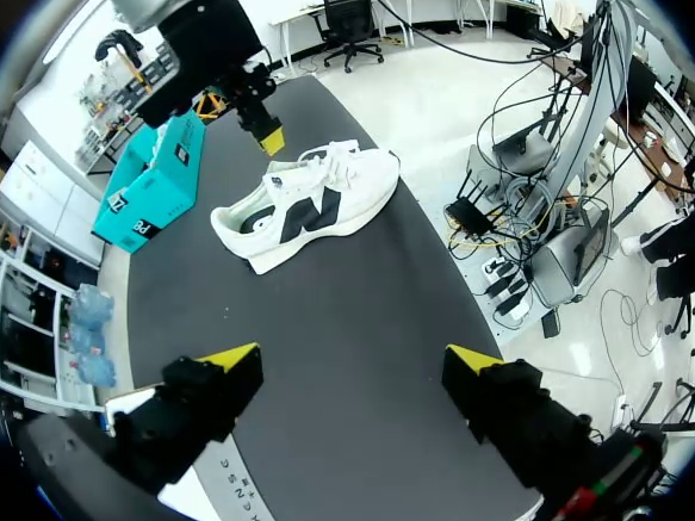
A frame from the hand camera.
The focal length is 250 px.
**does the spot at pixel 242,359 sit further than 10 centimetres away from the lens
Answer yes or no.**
no

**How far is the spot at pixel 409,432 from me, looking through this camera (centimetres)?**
It's roughly 26 centimetres from the lens.

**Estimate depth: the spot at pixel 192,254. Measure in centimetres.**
Close to 45 centimetres.

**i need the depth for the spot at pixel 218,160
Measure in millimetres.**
Roughly 555 millimetres.

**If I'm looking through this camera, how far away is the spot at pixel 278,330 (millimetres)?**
Depth: 345 millimetres.

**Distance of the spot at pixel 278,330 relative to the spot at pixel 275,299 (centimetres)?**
They're about 5 centimetres apart.

